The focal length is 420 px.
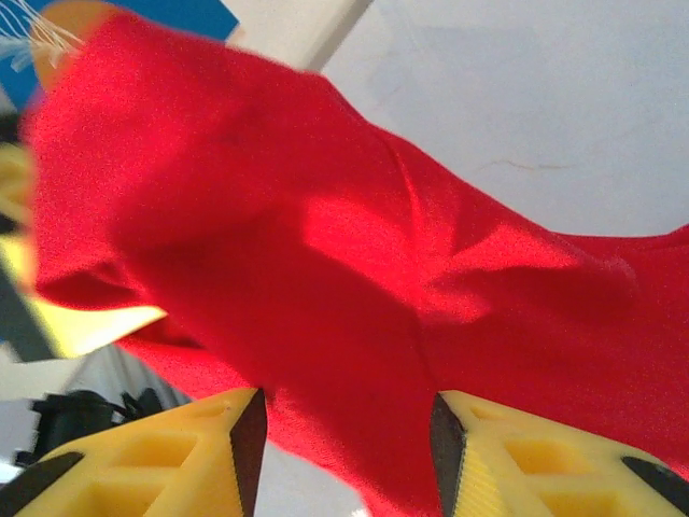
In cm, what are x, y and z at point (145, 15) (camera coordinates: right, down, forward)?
(-27.4, -33.9, 58.4)

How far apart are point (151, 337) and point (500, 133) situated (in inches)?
15.86

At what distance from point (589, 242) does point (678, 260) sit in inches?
2.11

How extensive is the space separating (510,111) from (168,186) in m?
0.419

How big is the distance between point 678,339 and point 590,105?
23.1cm

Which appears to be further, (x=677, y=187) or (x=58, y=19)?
(x=58, y=19)

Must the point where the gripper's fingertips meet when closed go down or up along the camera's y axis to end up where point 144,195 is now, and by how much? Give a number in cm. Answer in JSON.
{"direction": "up", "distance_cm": 4.7}

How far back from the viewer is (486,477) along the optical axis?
61 millimetres

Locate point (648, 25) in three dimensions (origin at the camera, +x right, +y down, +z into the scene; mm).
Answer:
(276, -210, 378)

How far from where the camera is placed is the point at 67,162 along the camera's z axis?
87 millimetres

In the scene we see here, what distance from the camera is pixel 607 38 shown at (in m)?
0.398

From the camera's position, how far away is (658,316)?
0.249 m

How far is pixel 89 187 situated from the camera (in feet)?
0.283

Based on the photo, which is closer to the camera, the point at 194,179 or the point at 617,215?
the point at 194,179

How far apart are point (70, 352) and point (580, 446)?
0.112m

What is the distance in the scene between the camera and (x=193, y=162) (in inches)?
3.59

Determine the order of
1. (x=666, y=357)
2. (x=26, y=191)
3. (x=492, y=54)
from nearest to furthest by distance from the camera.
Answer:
(x=26, y=191), (x=666, y=357), (x=492, y=54)

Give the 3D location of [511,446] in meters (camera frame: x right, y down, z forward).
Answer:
(0.028, 0.031, 0.070)

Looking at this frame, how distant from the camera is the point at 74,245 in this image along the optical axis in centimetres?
8.6

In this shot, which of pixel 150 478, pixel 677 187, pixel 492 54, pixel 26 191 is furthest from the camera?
pixel 492 54

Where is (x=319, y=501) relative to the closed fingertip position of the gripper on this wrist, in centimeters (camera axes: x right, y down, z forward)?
(-2.1, 17.2, 26.2)

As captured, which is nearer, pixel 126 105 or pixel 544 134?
pixel 126 105

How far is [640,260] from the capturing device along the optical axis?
0.901 feet

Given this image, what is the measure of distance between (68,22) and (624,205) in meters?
0.663

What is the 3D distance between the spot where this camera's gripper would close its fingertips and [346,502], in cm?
29.8

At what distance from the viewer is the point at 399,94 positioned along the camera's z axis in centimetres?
54.7

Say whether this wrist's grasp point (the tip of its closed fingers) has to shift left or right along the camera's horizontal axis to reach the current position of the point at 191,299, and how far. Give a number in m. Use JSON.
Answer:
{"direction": "left", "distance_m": 0.037}
